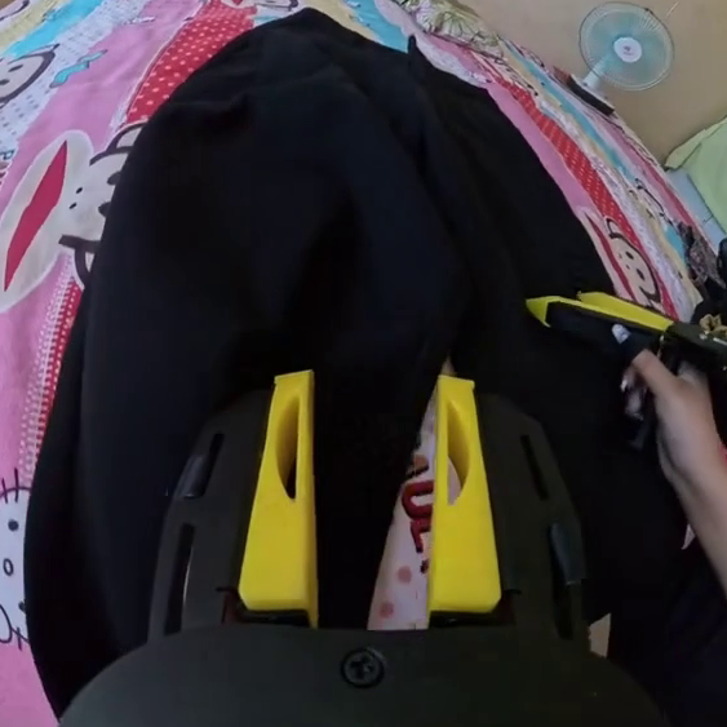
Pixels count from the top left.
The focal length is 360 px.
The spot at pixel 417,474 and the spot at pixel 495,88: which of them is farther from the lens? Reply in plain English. Ranking the spot at pixel 417,474 and the spot at pixel 495,88 by depth, the farther comes out as the spot at pixel 495,88.
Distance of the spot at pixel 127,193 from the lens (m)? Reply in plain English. The depth at the spot at pixel 127,193 is 0.229 meters.
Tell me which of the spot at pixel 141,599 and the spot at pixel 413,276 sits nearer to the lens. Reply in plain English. From the camera's viewpoint, the closer of the spot at pixel 141,599 and the spot at pixel 413,276 is the spot at pixel 141,599.
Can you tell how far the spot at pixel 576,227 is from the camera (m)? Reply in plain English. From the viewpoint of this photo, the spot at pixel 576,227 is 0.506 meters away.
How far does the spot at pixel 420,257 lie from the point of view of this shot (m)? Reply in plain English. The distance between the camera and the spot at pixel 420,257 comes out to 0.288 meters.
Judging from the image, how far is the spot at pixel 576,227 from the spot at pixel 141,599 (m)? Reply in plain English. The spot at pixel 141,599 lies at a distance from the spot at pixel 576,227 of about 0.678 meters.
